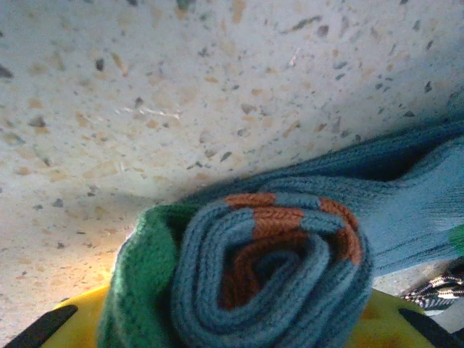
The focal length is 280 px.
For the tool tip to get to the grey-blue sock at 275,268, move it 0.009 m right, 0.023 m up and 0.019 m back.
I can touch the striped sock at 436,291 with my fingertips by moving 0.138 m right, 0.086 m down and 0.069 m forward.
